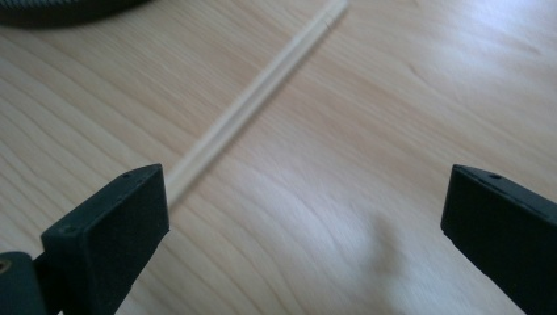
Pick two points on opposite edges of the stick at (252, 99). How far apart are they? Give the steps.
True size ≈ 1.3 cm
Endpoints: (243, 91), (261, 107)
Apparent size = √((261 − 243)² + (107 − 91)²) = 24 px
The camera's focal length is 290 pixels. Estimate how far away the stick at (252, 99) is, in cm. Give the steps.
Distance = focal length × true size / apparent size = 290 × 1.3 / 24 = 15.7 cm
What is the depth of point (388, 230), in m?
0.125
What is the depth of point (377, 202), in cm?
12.9
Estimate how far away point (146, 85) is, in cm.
15.6
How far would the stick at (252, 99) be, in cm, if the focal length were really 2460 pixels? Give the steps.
Distance = focal length × true size / apparent size = 2460 × 1.3 / 24 = 133.2 cm
